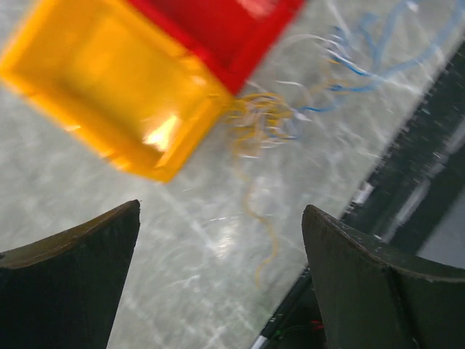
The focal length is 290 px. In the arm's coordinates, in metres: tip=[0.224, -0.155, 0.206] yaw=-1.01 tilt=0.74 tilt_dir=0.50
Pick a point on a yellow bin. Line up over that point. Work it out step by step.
Yellow bin: at (123, 87)
Going straight down, the gripper lands at: (219, 168)
Offset right in the image ≈ -0.109 m
Offset up in the image ≈ 0.092 m
Image right, in the arm's axes = (cos(yaw), sin(yaw)) = (cos(-1.01), sin(-1.01)) = (0.532, -0.847)
Image up, in the arm's axes = (-sin(yaw), cos(yaw)) = (0.847, 0.532)
Move = offset right × image right + offset up × image up = -0.109 × (0.532, -0.847) + 0.092 × (0.847, 0.532) = (0.020, 0.141) m
Target = tip + move = (0.224, -0.155) + (0.020, 0.141) = (0.244, -0.014) m
Distance to move = √(0.020² + 0.141²) = 0.142 m
Lined up already (within 0.02 m)? 0.142 ≥ 0.02, so no
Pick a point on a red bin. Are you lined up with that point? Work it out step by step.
Red bin: at (229, 34)
Going straight down, the gripper lands at: (219, 168)
Offset right in the image ≈ 0.012 m
Offset up in the image ≈ 0.152 m
Image right, in the arm's axes = (cos(yaw), sin(yaw)) = (cos(-1.01), sin(-1.01)) = (0.532, -0.847)
Image up, in the arm's axes = (-sin(yaw), cos(yaw)) = (0.847, 0.532)
Move = offset right × image right + offset up × image up = 0.012 × (0.532, -0.847) + 0.152 × (0.847, 0.532) = (0.135, 0.071) m
Target = tip + move = (0.224, -0.155) + (0.135, 0.071) = (0.359, -0.084) m
Distance to move = √(0.135² + 0.071²) = 0.153 m
Lined up (within 0.02 m)? 0.153 ≥ 0.02, so no
